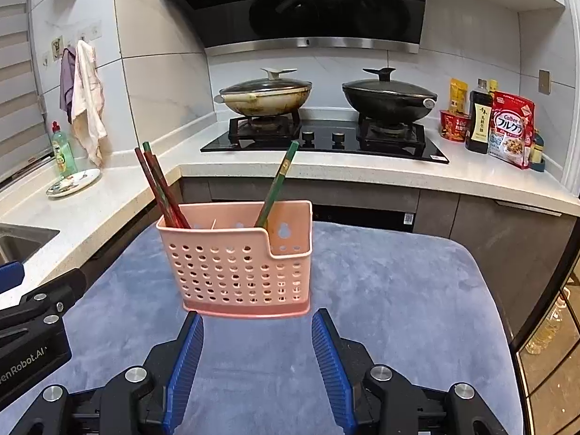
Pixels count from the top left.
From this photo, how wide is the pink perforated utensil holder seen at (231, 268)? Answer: Around 7.1 inches.
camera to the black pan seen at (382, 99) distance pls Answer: Around 28.1 inches.
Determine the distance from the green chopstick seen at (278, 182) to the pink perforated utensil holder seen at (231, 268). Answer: Around 4.7 inches.
